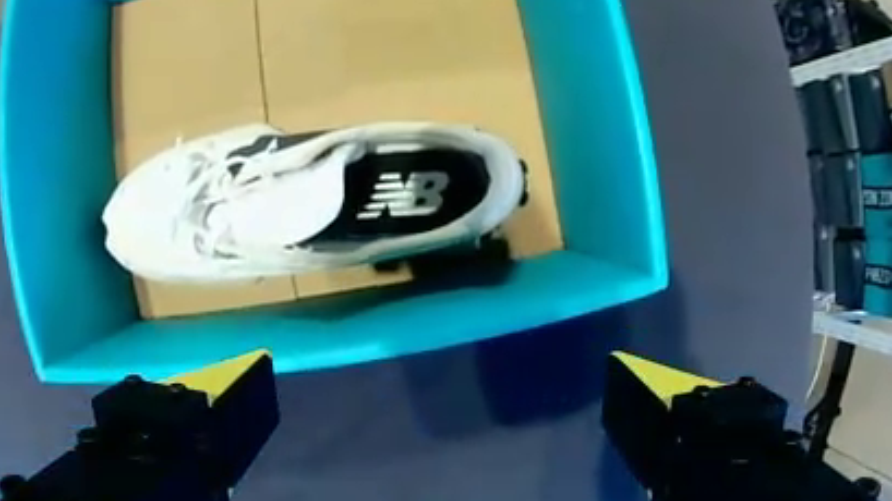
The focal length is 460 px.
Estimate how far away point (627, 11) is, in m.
0.368
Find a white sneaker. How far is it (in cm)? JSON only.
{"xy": [315, 197], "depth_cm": 22.0}
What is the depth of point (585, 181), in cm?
29.3
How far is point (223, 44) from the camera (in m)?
0.325
